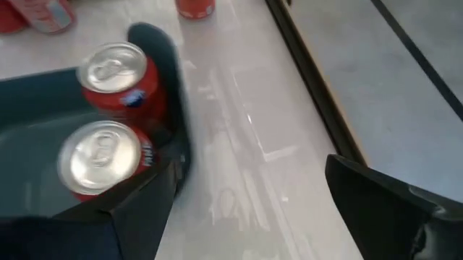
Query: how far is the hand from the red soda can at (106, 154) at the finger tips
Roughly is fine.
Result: 117 mm.
